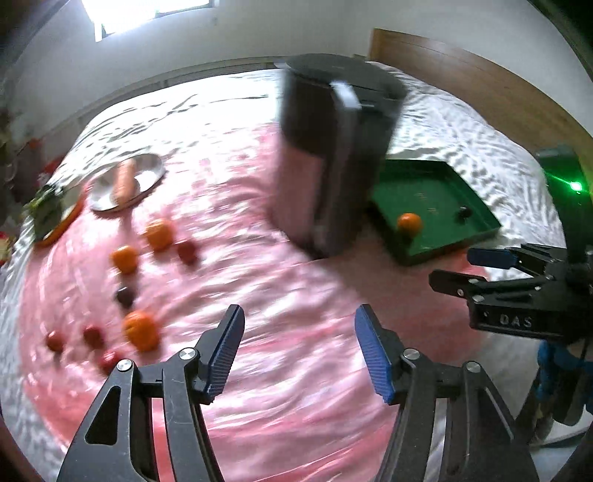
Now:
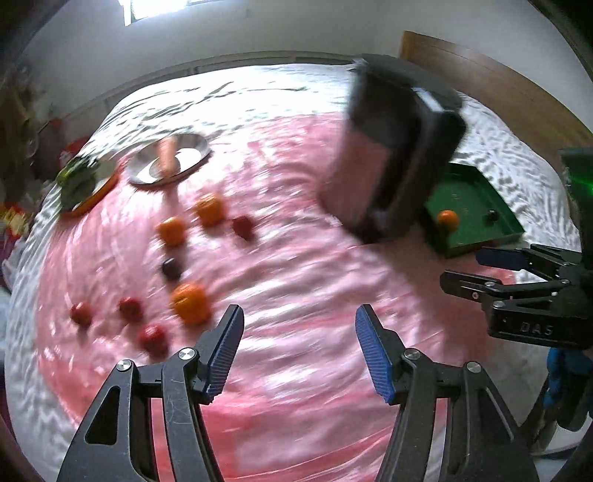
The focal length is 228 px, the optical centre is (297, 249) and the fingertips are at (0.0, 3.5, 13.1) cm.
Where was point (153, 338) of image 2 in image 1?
[111, 364]
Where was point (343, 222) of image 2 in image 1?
[290, 237]
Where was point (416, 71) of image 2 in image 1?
[350, 66]
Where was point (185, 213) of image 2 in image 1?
[137, 239]
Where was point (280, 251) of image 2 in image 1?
[221, 274]
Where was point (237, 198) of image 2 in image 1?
[184, 221]
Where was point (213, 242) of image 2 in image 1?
[161, 268]
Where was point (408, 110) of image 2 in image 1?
[333, 110]
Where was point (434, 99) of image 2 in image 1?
[354, 94]
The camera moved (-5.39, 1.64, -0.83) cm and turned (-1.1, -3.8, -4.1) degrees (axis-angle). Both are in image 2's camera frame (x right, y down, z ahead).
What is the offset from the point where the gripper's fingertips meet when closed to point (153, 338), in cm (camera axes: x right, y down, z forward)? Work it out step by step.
Same point in image 1: (111, 364)
Lens distortion: too large to triangulate
Depth ≈ 18.6 cm
Right of the camera ≈ -14.8 cm
Down from the camera ≈ 9.1 cm
Offset = (right, down, depth) - fingertips = (-14.8, 9.1, 18.6) - (0.0, 3.5, 13.1) = (-14.8, 5.6, 5.5) cm
Between the fingers? no
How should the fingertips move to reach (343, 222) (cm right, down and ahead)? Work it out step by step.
Same point in image 1: (290, 237)
Lens distortion: small
Without the rotation = (290, 237) rotated by (1.1, 3.8, 4.1) degrees = (306, 233)
Disparity in x = 306 - 343 = -37 px
Pixels from centre = 306 - 297 = 9 px
Depth = (focal length × move right - pixels from centre × move ahead) / disparity = (228 × (-5.39) - 9 × (-0.83)) / (-37) = (-1228.92 - (-7.47)) / (-37) = -1221.45 / (-37) = 33.0 cm
Right of the camera ≈ 6.7 cm
Down from the camera ≈ -4.1 cm
Offset = (right, down, depth) - fingertips = (6.7, -4.1, 33.0) - (0.0, 3.5, 13.1) = (6.7, -7.6, 19.9) cm
Between the fingers? no
